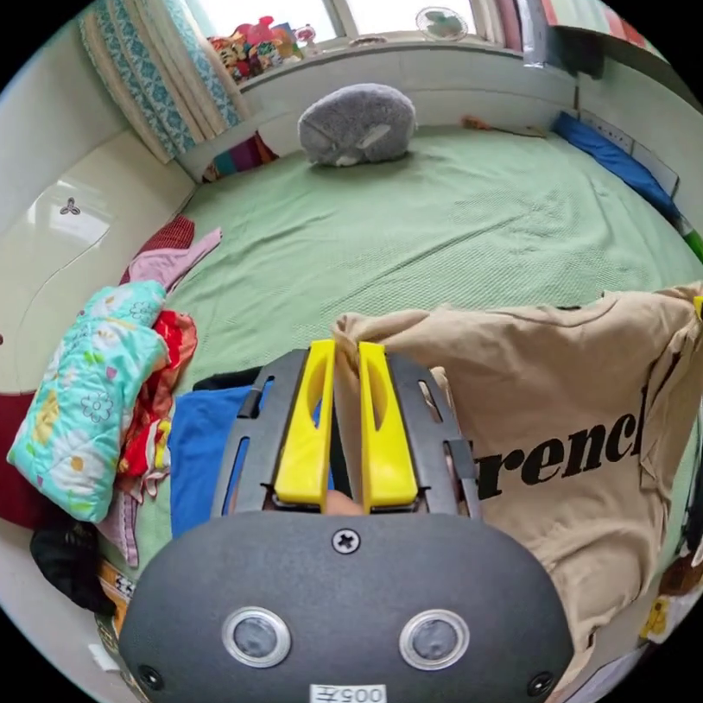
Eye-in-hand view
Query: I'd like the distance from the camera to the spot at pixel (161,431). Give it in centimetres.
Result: Estimated at 37.4 cm.
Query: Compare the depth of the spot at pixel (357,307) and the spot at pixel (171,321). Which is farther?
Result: The spot at pixel (171,321) is the more distant one.
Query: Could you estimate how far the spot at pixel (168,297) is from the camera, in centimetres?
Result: 60.8 cm, roughly.
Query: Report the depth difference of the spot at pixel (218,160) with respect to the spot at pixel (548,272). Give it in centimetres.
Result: The spot at pixel (218,160) sits 58.3 cm further back.
